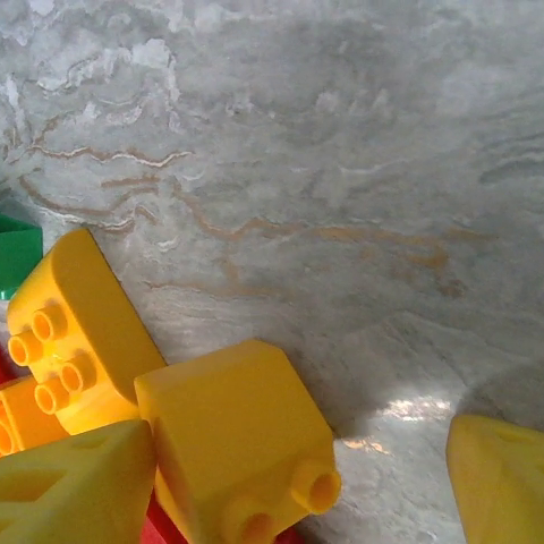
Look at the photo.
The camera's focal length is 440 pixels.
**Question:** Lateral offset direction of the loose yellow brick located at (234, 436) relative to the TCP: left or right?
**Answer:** Left.

